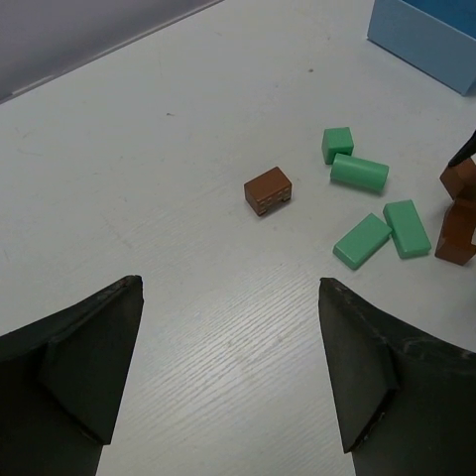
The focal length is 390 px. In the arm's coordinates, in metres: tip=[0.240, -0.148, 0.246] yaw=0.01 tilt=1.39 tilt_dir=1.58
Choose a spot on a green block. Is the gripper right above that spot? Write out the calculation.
Green block: pixel (356, 247)
Going straight down, the gripper lands at: (247, 384)
Offset right in the image ≈ 0.112 m
Offset up in the image ≈ 0.130 m
Image right, in the arm's axes = (cos(yaw), sin(yaw)) = (cos(0.01), sin(0.01)) = (1.000, 0.010)
Image up, in the arm's axes = (-sin(yaw), cos(yaw)) = (-0.010, 1.000)
Move = offset right × image right + offset up × image up = 0.112 × (1.000, 0.010) + 0.130 × (-0.010, 1.000) = (0.111, 0.131) m
Target = tip + move = (0.240, -0.148) + (0.111, 0.131) = (0.351, -0.017) m
Distance to move = √(0.111² + 0.131²) = 0.172 m
Lined up (within 0.02 m)? 0.172 ≥ 0.02, so no
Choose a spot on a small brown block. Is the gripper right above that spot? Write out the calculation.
Small brown block: pixel (268, 190)
Going straight down, the gripper lands at: (247, 384)
Offset right in the image ≈ 0.024 m
Offset up in the image ≈ 0.193 m
Image right, in the arm's axes = (cos(yaw), sin(yaw)) = (cos(0.01), sin(0.01)) = (1.000, 0.010)
Image up, in the arm's axes = (-sin(yaw), cos(yaw)) = (-0.010, 1.000)
Move = offset right × image right + offset up × image up = 0.024 × (1.000, 0.010) + 0.193 × (-0.010, 1.000) = (0.022, 0.193) m
Target = tip + move = (0.240, -0.148) + (0.022, 0.193) = (0.262, 0.045) m
Distance to move = √(0.022² + 0.193²) = 0.194 m
Lined up (within 0.02 m)? 0.194 ≥ 0.02, so no
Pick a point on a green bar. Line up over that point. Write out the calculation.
Green bar: pixel (352, 171)
Going straight down, the gripper lands at: (247, 384)
Offset right in the image ≈ 0.117 m
Offset up in the image ≈ 0.219 m
Image right, in the arm's axes = (cos(yaw), sin(yaw)) = (cos(0.01), sin(0.01)) = (1.000, 0.010)
Image up, in the arm's axes = (-sin(yaw), cos(yaw)) = (-0.010, 1.000)
Move = offset right × image right + offset up × image up = 0.117 × (1.000, 0.010) + 0.219 × (-0.010, 1.000) = (0.115, 0.220) m
Target = tip + move = (0.240, -0.148) + (0.115, 0.220) = (0.355, 0.072) m
Distance to move = √(0.115² + 0.220²) = 0.248 m
Already lined up (within 0.02 m)? 0.248 ≥ 0.02, so no
